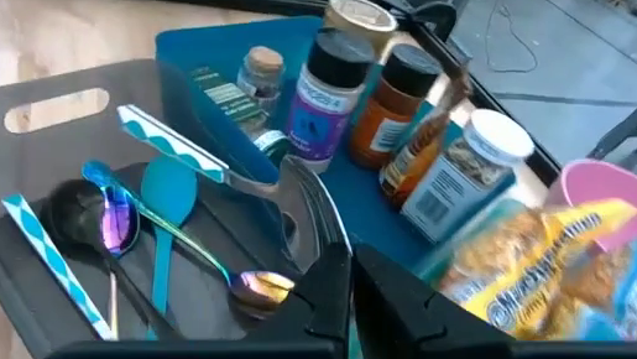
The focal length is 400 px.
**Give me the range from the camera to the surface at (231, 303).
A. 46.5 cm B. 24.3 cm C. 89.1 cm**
B.

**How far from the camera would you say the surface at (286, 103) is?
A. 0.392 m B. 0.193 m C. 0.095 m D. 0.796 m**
A.

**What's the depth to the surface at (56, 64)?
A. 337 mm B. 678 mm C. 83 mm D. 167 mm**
A.

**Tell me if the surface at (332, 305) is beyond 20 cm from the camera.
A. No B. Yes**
A.

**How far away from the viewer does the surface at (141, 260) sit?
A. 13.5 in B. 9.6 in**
B.

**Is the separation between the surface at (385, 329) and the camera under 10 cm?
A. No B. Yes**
B.

